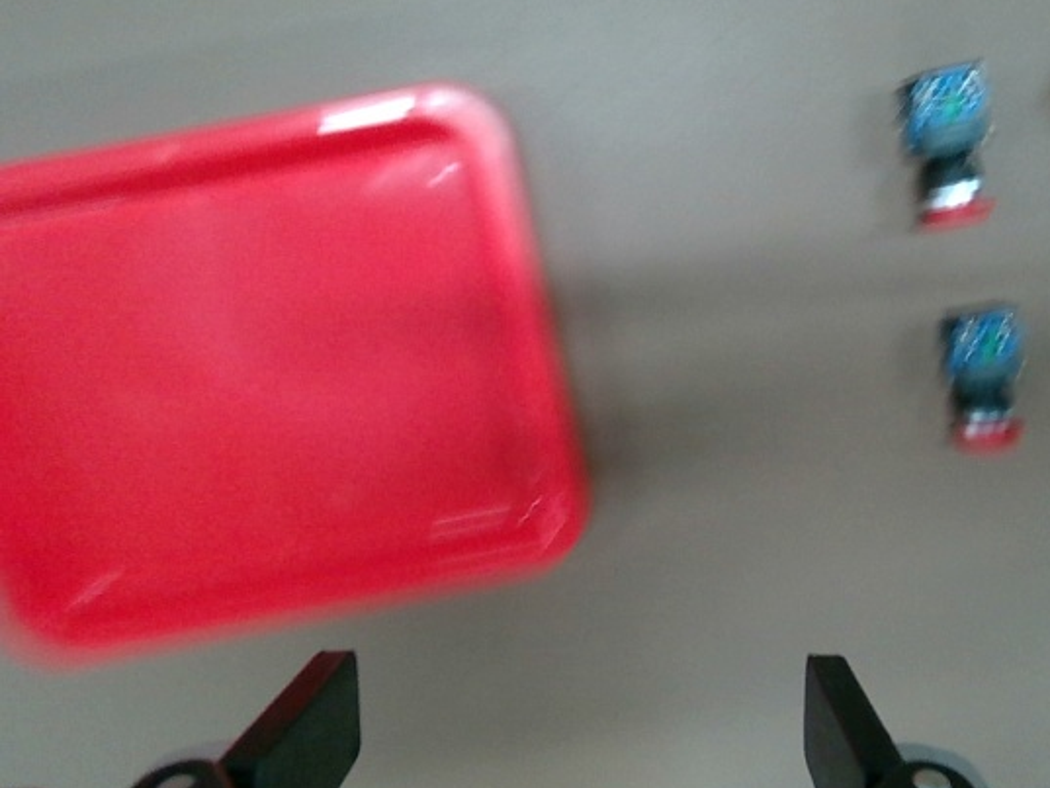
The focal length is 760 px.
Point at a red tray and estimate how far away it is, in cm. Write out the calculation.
Pixel: (257, 376)
Endpoints: (212, 128), (305, 614)
Span in pixels = sqrt((305 - 212)^2 + (614 - 128)^2) = 495 px
Physical span: about 26.2 cm
Depth = focal length * physical span / span in pixels = 760 * 26.2 / 495 = 40.2 cm
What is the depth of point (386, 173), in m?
0.396
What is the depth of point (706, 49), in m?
0.394
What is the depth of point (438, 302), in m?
0.415
